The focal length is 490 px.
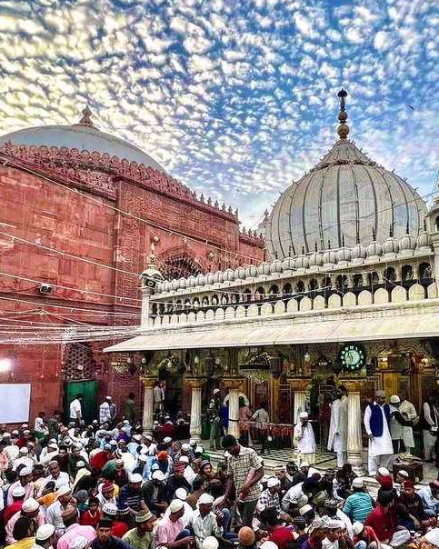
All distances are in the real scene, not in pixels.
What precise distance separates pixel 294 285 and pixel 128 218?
36.3ft

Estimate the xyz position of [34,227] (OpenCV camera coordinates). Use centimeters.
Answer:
(-674, -173, 1872)

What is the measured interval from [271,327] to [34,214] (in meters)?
10.9

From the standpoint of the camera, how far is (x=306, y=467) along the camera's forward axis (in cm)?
863

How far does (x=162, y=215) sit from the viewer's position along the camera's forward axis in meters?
23.4

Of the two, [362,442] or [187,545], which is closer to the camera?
[187,545]

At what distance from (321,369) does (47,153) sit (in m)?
15.7

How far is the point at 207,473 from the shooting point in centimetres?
821

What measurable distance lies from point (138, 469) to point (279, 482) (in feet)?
9.55

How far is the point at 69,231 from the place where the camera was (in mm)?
19733

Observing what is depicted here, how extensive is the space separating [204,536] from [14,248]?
14239 millimetres

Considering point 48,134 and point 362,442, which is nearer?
point 362,442

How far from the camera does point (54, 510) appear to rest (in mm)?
6578

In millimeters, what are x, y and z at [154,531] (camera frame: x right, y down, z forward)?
(-755, 3113, 6050)

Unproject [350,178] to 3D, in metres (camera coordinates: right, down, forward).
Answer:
(4.35, -3.16, 15.81)

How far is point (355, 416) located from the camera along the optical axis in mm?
10945

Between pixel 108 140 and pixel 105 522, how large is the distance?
22394 mm

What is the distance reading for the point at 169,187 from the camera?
24.0 metres

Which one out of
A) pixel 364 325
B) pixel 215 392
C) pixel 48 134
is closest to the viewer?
pixel 364 325

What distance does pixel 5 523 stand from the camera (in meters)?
6.49

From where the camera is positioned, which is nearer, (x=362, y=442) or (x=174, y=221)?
(x=362, y=442)

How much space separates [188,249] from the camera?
24221 mm

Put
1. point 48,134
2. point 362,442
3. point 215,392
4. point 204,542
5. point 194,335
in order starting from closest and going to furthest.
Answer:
point 204,542 → point 362,442 → point 194,335 → point 215,392 → point 48,134
